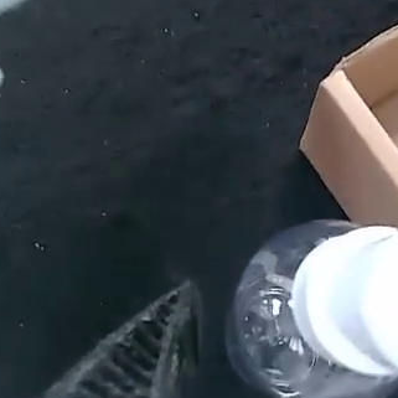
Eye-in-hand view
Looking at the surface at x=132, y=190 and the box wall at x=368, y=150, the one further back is the surface at x=132, y=190.
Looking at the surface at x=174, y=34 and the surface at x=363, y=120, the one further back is the surface at x=174, y=34.
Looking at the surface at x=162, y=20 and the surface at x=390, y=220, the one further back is the surface at x=162, y=20.
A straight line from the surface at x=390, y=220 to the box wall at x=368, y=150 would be 0.025 meters long.
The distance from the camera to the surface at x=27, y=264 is 0.204 meters.
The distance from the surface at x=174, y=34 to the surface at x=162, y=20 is 0.007 meters.
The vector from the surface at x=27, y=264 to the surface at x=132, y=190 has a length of 0.044 meters.
